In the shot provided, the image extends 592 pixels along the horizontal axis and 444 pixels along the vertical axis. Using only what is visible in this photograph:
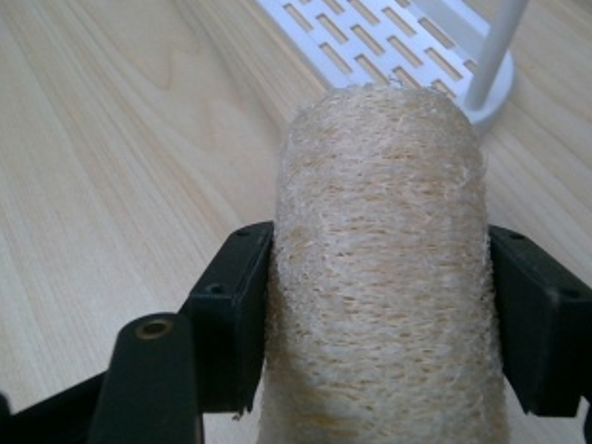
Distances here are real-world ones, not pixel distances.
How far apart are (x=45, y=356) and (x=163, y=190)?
0.07 m

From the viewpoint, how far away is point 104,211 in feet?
0.59

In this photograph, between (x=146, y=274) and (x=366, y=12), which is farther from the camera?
(x=366, y=12)

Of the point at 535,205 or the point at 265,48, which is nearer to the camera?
the point at 535,205

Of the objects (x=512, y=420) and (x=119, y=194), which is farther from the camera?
(x=119, y=194)

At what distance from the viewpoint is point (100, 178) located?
185 mm

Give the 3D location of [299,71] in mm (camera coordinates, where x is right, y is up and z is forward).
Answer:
(2, 69, 192)

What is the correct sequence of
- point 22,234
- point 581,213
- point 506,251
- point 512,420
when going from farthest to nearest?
point 22,234, point 581,213, point 512,420, point 506,251

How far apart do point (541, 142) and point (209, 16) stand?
0.548 ft

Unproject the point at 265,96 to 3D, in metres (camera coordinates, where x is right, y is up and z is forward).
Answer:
(-0.013, 0.056, 0.189)

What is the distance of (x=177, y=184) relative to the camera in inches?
7.03

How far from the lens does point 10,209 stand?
0.18 m

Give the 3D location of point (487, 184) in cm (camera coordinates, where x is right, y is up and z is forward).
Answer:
(7.6, 1.5, 15.9)

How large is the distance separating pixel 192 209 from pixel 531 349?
0.14 meters

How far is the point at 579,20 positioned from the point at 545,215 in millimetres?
104

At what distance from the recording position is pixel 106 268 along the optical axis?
0.17 metres

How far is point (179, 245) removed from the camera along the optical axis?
6.63 inches

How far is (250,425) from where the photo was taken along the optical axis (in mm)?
133

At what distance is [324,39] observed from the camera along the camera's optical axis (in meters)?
0.19

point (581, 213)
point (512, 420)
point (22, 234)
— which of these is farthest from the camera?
point (22, 234)

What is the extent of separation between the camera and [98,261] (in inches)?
6.72

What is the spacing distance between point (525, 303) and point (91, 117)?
0.20 m

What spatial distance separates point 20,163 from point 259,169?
0.11 m
